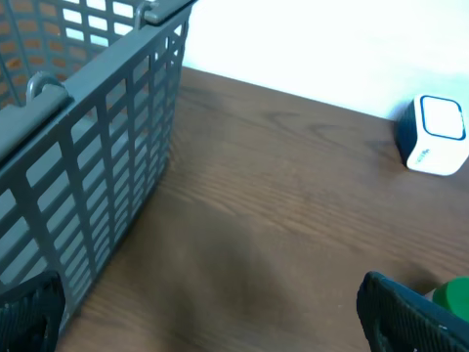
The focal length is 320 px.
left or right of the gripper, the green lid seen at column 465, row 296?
Going by the photo, right.
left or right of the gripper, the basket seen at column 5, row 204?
Going by the photo, left.
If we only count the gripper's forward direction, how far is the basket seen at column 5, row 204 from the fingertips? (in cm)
The basket seen at column 5, row 204: 5.7cm.
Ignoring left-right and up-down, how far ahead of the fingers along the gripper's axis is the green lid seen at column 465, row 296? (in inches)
About 6.0in.
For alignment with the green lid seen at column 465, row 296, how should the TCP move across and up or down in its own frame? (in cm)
It's 25.0cm to the right and 16.7cm down.
